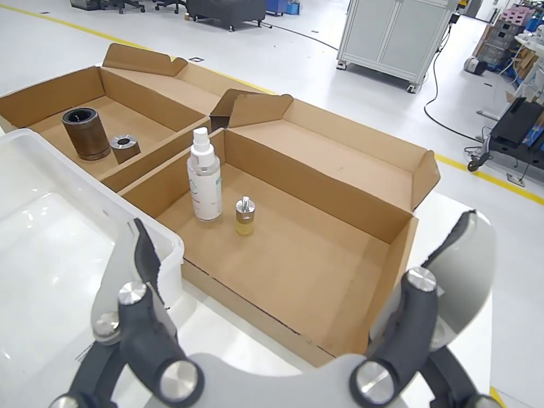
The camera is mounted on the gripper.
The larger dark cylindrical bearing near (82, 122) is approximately 5.2 cm in width.
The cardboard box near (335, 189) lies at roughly 38.7 cm from the camera.
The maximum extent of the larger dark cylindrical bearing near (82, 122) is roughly 8.5 cm.
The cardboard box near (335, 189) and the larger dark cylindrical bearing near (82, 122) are 39.4 cm apart.
